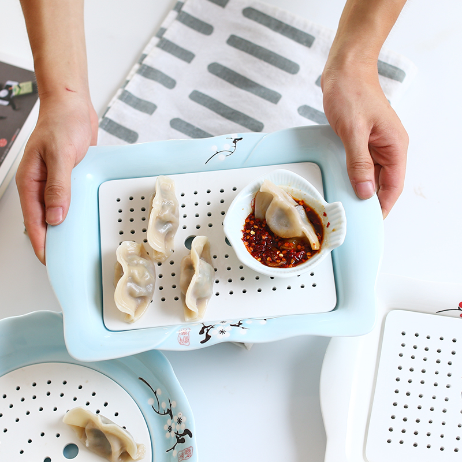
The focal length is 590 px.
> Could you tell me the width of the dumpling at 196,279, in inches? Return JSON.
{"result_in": 1.2}
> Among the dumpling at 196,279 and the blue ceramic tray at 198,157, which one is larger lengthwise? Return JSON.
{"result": "blue ceramic tray"}
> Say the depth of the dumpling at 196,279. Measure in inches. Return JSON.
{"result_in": 21.0}
